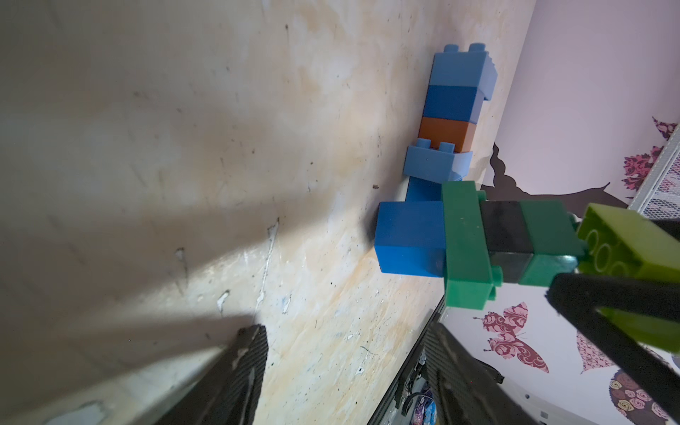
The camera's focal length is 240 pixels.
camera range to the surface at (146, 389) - 0.07 m.
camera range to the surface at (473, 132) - 0.17 m.
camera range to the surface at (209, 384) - 0.06 m.
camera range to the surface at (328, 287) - 0.13 m.
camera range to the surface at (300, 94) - 0.08 m.
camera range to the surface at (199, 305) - 0.07 m.
